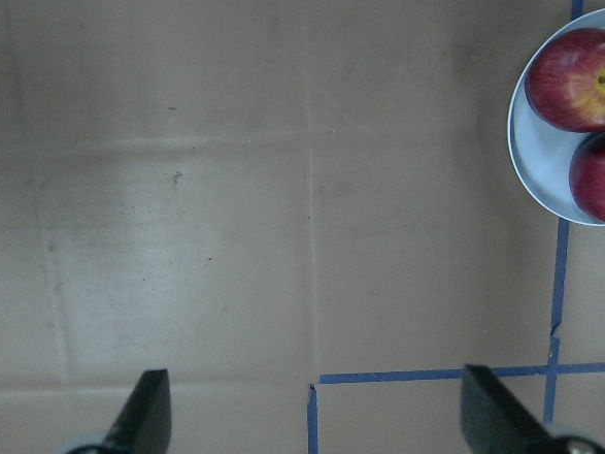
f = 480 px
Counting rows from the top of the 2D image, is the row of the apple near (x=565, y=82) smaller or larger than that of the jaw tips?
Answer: The row number is smaller for the apple near (x=565, y=82).
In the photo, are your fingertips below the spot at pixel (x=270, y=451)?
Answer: No.
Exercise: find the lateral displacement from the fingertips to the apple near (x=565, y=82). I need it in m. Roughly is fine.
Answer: It comes to 0.20 m to the right.
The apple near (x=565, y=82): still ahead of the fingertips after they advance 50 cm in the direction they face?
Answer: no
